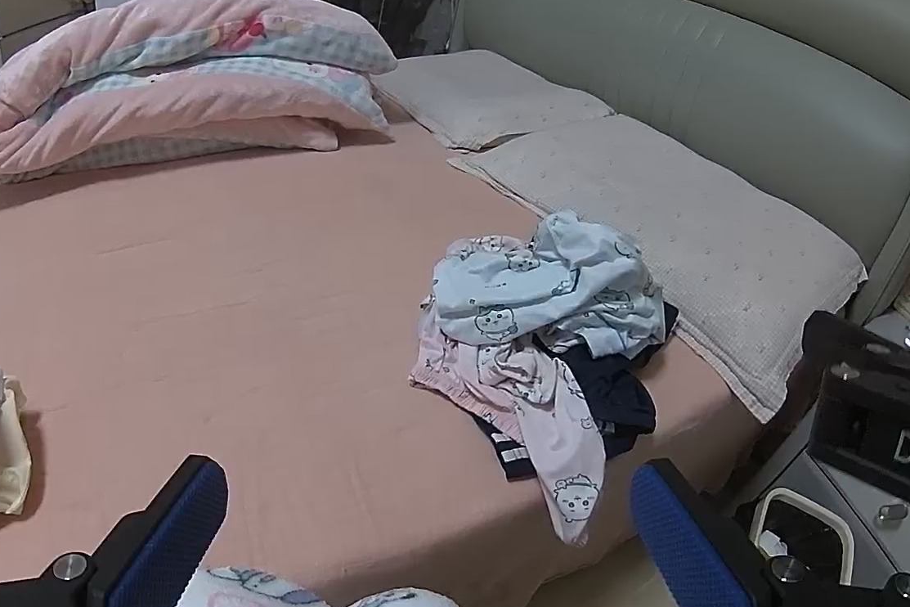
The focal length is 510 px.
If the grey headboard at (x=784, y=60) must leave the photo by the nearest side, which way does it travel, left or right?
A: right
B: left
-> A
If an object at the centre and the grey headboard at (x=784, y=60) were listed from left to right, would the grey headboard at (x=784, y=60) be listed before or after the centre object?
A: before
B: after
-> B
